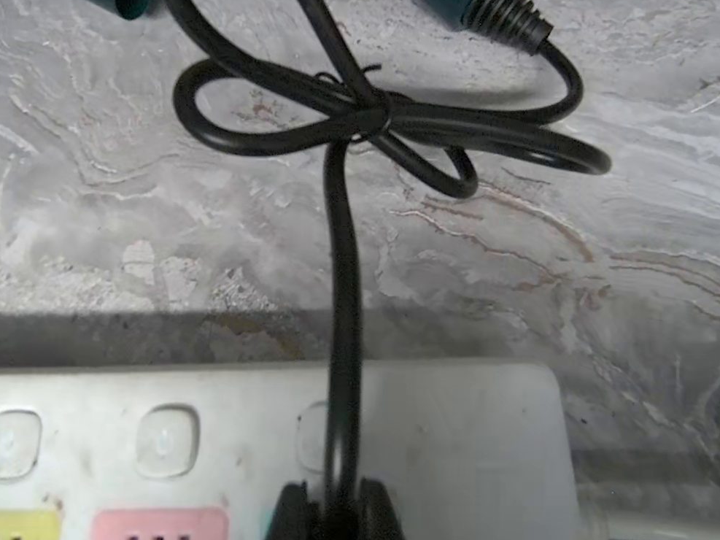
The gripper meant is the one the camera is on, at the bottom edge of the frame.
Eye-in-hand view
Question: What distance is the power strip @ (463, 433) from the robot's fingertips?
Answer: 1.6 inches.

